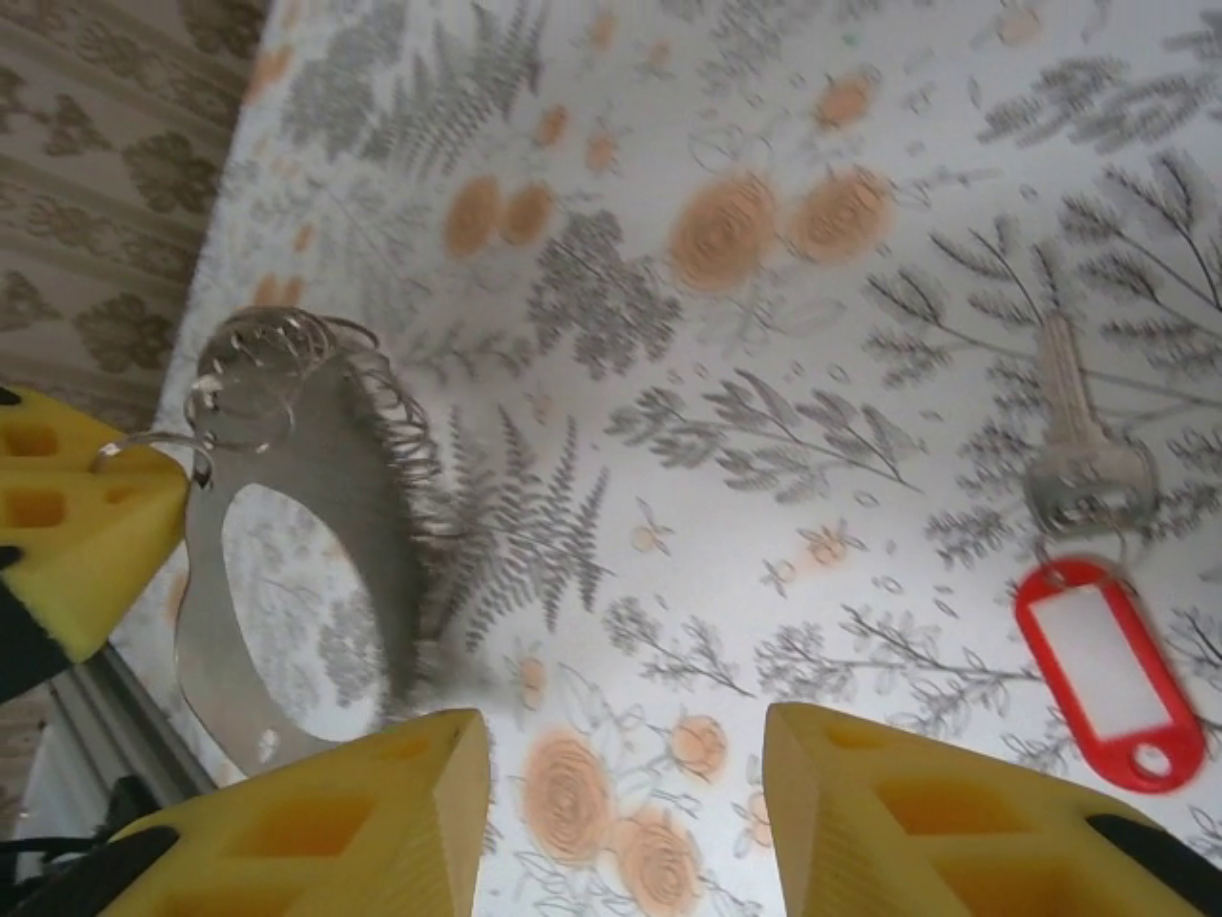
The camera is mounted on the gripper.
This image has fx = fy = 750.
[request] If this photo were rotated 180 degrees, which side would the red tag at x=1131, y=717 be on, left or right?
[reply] left
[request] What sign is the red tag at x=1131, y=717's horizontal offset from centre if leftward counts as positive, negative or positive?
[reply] negative
